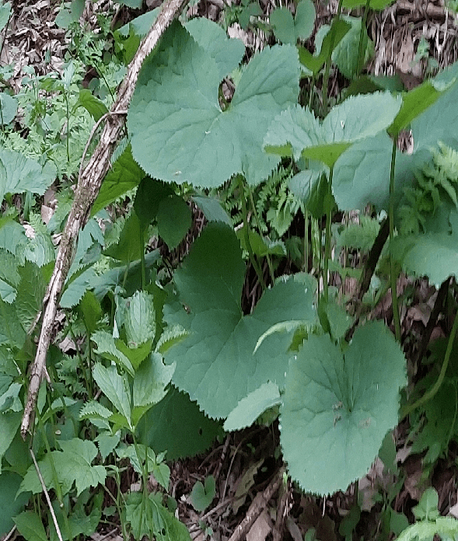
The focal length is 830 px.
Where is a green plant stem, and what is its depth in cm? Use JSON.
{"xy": [391, 236], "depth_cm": 66.8}
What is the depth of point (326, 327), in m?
0.678
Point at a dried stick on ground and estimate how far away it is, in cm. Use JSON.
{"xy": [257, 507], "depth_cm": 79.3}
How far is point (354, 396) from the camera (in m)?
0.641
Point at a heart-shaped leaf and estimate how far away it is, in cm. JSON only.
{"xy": [227, 325], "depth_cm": 76.5}
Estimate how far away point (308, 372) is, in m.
0.638
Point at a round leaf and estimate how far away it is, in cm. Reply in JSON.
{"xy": [340, 407], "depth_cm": 63.9}
